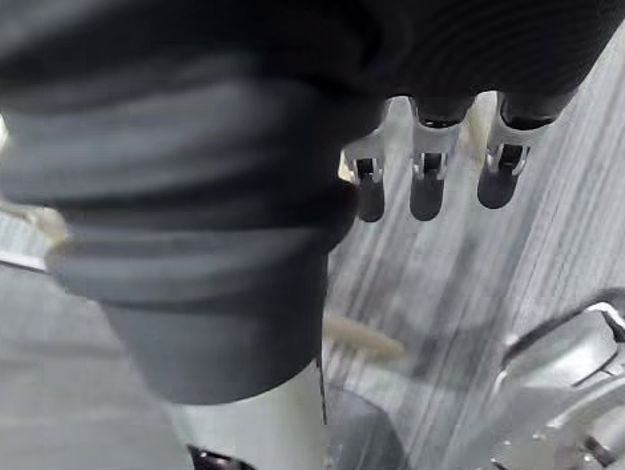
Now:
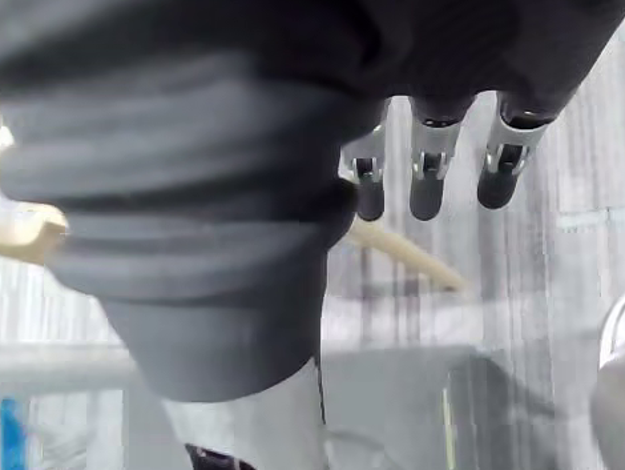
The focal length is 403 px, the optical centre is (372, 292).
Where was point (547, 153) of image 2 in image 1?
[523, 271]
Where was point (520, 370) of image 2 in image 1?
[415, 456]
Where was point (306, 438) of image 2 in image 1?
on the gripper
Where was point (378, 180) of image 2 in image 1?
on the gripper
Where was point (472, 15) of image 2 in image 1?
on the gripper
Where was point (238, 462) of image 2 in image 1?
on the gripper
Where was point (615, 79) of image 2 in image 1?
[611, 232]
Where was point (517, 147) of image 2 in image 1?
on the gripper
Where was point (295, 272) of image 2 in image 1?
on the gripper
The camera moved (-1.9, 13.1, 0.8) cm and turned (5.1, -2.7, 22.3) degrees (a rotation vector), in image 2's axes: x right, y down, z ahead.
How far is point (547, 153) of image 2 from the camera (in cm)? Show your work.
In image 1: (523, 271)
Lens distortion: small
Corrected for the turn = (523, 271) rotated by (-5.1, 2.7, -22.3) degrees = (531, 246)
Disparity in y = 246 - 153 = 93 px
Pixels from centre = 246 - 292 = -46 px
Depth = (focal length * move down - pixels from centre * move ahead) / disparity = (403 * 13.1 - (-46) * 0.8) / 93 = (5279.3 - (-36.8)) / 93 = 5316.1 / 93 = 57.2 cm
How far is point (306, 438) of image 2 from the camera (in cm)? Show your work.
In image 1: it moves with the camera, so can't triangulate
Estimated depth: about 6.5 cm
